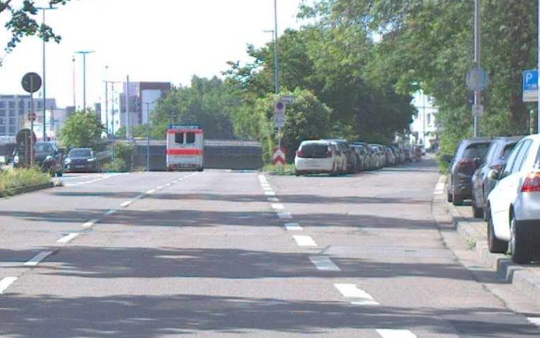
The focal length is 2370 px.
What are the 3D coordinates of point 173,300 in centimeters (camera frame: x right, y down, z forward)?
(-89, 120, 2188)

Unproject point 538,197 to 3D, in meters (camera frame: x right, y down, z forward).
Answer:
(3.03, 0.31, 26.98)

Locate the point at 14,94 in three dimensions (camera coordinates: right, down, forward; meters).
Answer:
(-6.80, -1.97, 63.01)

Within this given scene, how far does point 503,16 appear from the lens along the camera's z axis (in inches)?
3048

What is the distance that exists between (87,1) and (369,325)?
44.0m

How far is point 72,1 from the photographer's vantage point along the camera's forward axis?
62132 millimetres

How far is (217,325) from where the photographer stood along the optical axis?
62.2 ft

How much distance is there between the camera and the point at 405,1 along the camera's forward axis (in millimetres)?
80151

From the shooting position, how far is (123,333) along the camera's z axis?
18.2 metres

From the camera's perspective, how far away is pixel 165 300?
21458mm

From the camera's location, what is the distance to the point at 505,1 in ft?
252

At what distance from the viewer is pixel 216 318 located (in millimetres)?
19724

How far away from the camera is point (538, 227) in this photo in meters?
26.8
